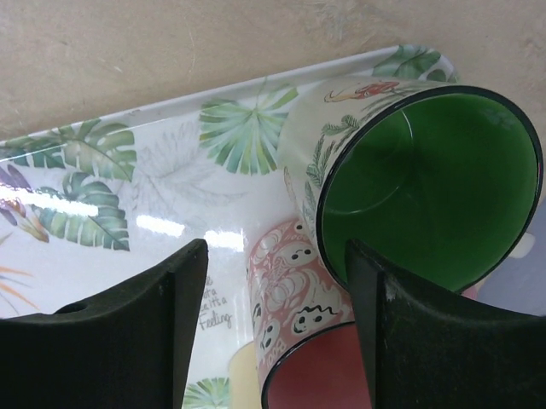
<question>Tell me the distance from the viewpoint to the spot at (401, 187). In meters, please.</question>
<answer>About 0.241 m.</answer>
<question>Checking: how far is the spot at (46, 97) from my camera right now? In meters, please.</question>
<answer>Close to 0.205 m.</answer>
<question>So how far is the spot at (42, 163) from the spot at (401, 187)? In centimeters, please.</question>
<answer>About 24.4 cm, straight-line.</answer>
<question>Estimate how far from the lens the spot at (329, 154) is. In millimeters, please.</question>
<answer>Roughly 132 mm.</answer>
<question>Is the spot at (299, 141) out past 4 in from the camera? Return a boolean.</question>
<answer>True</answer>
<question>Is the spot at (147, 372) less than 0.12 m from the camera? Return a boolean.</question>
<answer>True</answer>
